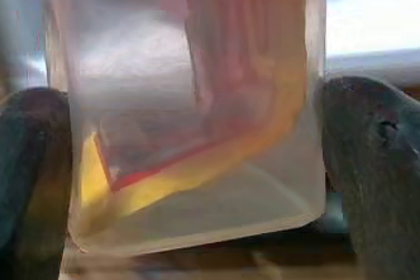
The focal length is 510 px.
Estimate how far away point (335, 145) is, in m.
0.098
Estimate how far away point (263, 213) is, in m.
0.107
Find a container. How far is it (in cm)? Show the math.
Location: (192, 96)
Endpoints: (48, 66), (323, 66)
Apparent size = 323 - 48 = 275 px
Actual size ≈ 5.7 cm
Depth = focal length × actual size / apparent size = 510 × 5.7 / 275 = 10.6 cm
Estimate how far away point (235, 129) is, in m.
0.106
